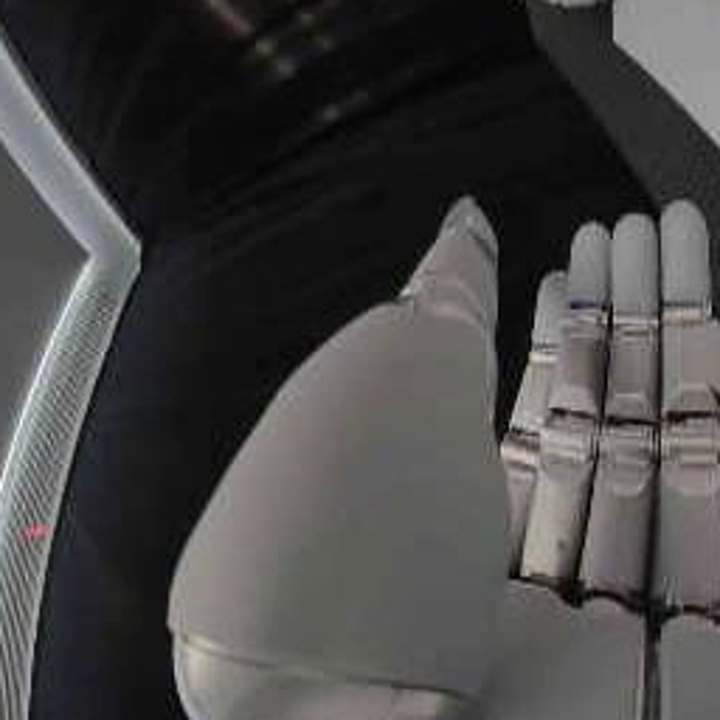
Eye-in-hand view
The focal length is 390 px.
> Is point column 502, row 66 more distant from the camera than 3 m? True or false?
false
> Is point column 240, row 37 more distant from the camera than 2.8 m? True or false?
false
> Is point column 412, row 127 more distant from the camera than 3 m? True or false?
false
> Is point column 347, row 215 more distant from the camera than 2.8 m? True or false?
false
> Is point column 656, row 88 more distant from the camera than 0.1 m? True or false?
true
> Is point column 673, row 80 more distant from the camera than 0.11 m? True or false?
true
